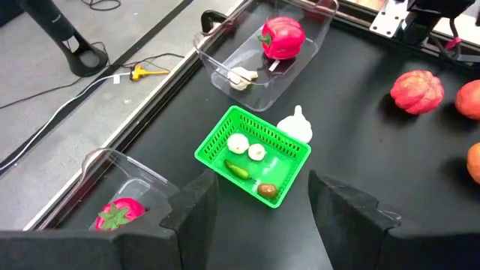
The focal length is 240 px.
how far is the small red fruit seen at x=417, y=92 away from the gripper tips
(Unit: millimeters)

432mm

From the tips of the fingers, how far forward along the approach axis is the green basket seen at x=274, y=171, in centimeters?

28cm

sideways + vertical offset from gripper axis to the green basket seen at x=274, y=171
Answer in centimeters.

4cm to the right, 14cm down

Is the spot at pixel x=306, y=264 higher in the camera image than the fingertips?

no

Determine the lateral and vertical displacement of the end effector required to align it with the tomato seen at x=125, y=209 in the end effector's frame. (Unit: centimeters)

18cm to the left, 16cm down

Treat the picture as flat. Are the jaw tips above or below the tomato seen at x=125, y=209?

above

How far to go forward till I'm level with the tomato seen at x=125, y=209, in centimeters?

19cm

